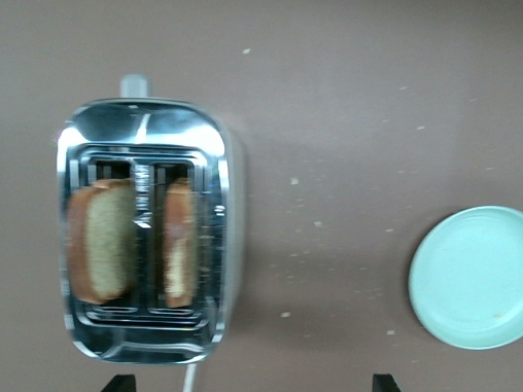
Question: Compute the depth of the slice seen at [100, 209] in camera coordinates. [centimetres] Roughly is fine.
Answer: 33 centimetres

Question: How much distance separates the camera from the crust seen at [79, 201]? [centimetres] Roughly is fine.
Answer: 32 centimetres

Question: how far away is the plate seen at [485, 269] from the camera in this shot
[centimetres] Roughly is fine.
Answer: 55 centimetres

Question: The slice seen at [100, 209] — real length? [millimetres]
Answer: 105 millimetres

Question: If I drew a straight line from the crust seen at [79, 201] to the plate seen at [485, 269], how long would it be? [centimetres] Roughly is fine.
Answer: 50 centimetres

